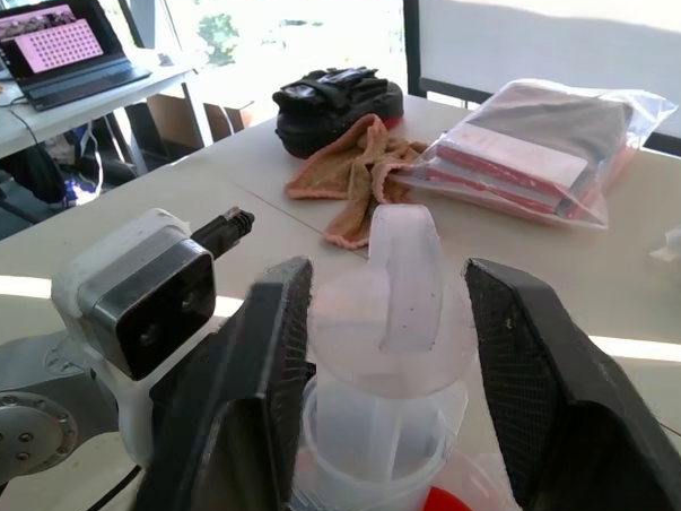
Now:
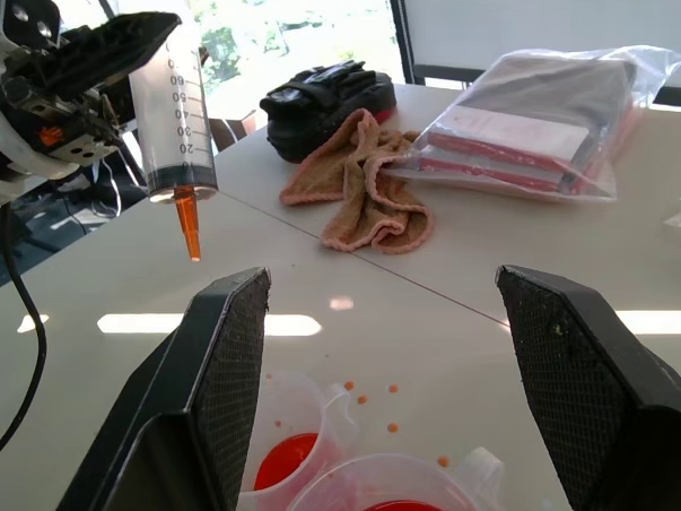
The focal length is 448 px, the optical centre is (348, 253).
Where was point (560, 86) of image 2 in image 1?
[564, 118]
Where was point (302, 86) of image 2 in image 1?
[316, 85]
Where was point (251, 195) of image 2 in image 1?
[255, 184]
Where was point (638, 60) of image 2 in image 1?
[635, 103]
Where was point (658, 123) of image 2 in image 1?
[647, 165]
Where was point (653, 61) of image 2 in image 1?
[648, 106]
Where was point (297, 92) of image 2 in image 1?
[311, 89]
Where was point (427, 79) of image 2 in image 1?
[429, 93]
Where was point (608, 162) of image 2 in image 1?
[601, 193]
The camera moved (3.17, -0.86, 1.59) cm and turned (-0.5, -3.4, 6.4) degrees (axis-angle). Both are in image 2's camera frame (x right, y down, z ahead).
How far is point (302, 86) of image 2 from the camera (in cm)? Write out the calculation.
Same point in image 1: (316, 85)
Lens distortion: small
Corrected for the turn = (316, 85) rotated by (0.5, 3.4, -6.4) degrees = (324, 84)
Disparity in x = 324 - 302 = 22 px
Pixels from centre = 324 - 348 = -24 px
Depth = (focal length * move right - pixels from centre * move ahead) / disparity = (448 * 3.17 - (-24) * 1.59) / 22 = (1420.16 - (-38.16)) / 22 = 1458.32 / 22 = 66.3 cm
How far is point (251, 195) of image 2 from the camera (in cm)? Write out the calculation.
Same point in image 1: (255, 184)
Lens distortion: small
Corrected for the turn = (255, 184) rotated by (0.5, 3.4, -6.4) degrees = (275, 190)
Disparity in x = 275 - 251 = 24 px
Pixels from centre = 275 - 348 = -73 px
Depth = (focal length * move right - pixels from centre * move ahead) / disparity = (448 * 3.17 - (-73) * 1.59) / 24 = (1420.16 - (-116.07)) / 24 = 1536.23 / 24 = 64.0 cm
